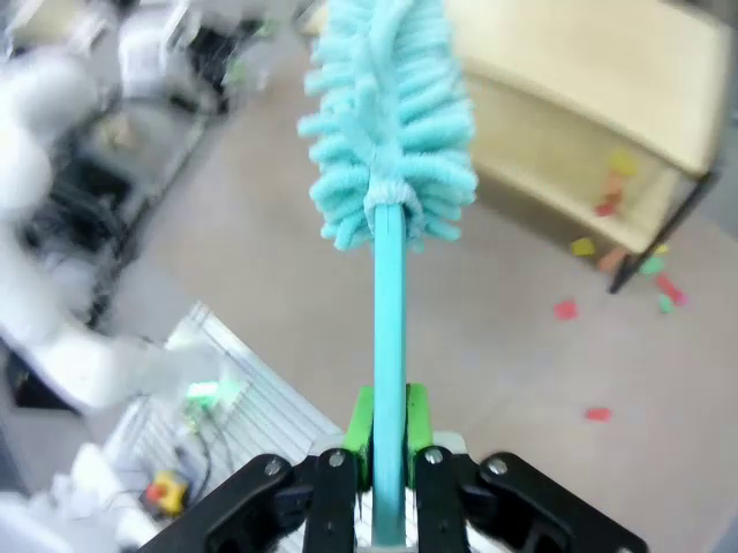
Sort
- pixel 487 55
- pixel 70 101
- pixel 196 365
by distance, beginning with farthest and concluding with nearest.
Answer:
pixel 196 365 → pixel 70 101 → pixel 487 55

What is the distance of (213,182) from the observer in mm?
805

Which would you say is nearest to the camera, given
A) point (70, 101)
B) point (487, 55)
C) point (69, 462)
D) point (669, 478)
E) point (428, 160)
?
point (428, 160)

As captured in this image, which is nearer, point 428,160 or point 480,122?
point 428,160

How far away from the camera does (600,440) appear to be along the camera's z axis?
0.484 metres

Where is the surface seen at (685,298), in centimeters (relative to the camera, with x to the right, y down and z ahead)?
(47.0, 1.8, 48.4)

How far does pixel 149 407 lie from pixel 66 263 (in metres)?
1.424

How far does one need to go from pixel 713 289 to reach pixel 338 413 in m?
0.612

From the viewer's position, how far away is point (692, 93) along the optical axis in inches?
9.09

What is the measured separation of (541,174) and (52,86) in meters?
0.684

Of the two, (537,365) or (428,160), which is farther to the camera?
(537,365)

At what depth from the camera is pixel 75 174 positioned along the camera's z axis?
2.041 meters

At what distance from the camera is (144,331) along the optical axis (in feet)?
6.047

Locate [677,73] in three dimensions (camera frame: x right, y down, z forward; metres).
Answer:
(0.256, -0.176, 0.239)

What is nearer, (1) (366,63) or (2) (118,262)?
(1) (366,63)

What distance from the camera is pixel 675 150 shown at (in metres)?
0.228

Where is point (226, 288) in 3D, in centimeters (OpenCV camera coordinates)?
(-25.5, 0.3, 73.4)

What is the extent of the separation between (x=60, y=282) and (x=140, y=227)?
546 millimetres

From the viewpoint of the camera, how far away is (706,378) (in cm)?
44.7

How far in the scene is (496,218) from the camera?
60.7cm

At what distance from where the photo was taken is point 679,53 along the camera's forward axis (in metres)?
0.241

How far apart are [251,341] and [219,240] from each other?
0.707ft

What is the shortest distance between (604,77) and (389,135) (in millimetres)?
244
